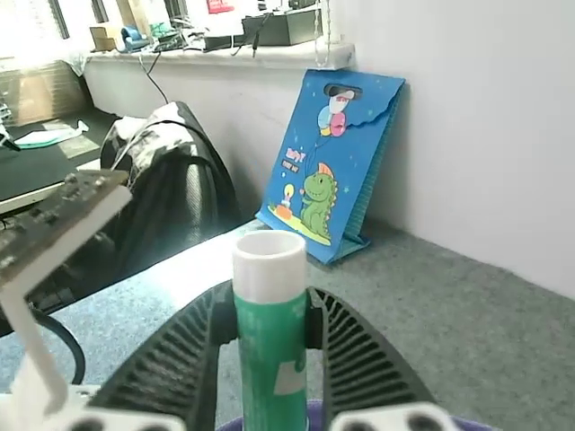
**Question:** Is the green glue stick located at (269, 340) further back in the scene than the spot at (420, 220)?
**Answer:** no

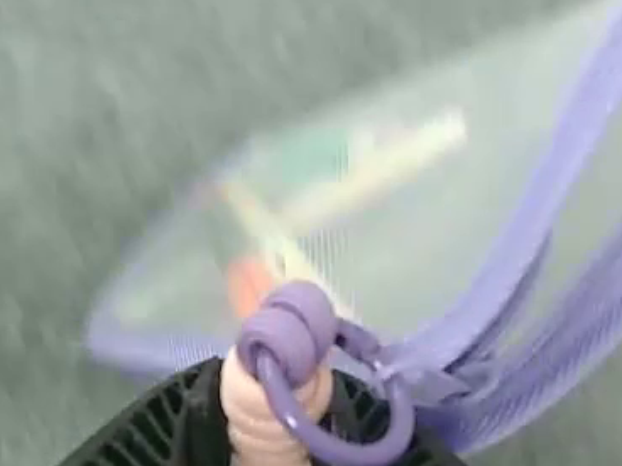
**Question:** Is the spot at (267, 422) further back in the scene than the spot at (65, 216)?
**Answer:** no

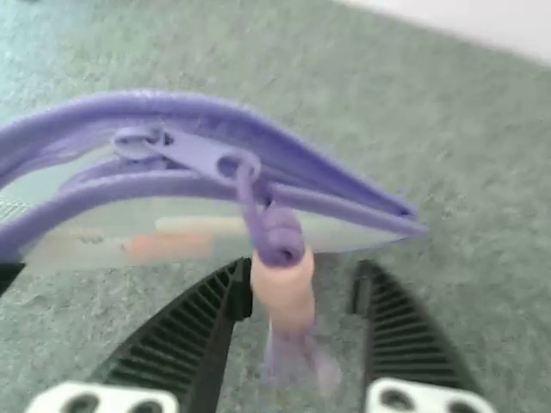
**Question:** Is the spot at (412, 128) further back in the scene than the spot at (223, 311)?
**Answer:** yes

